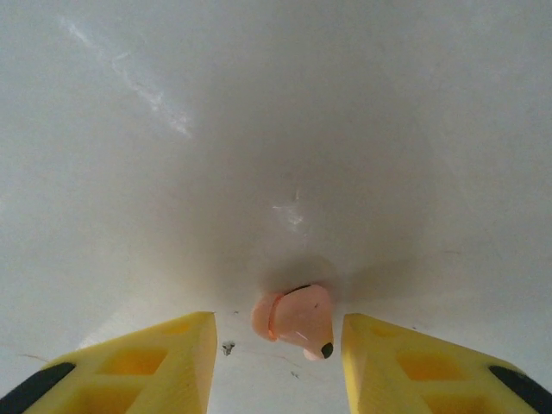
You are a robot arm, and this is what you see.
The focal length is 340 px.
### Estimate how far from the lens the bench at (x=259, y=128) is.
7.1 cm

### Is the spot at pixel (x=254, y=352) more distant from the camera than 20 cm? (yes/no)
No

### How far is it from the spot at pixel (x=350, y=354) over to the spot at pixel (x=388, y=167)?
4.7 cm

### how far apart the spot at pixel (x=254, y=352) and the bench at (x=259, y=128)
7.9 cm

### which one is more distant the spot at pixel (x=21, y=307) or the spot at pixel (x=388, y=167)
The spot at pixel (x=21, y=307)

### How far is the spot at pixel (x=354, y=374) from the spot at pixel (x=513, y=275)?
4.8 cm

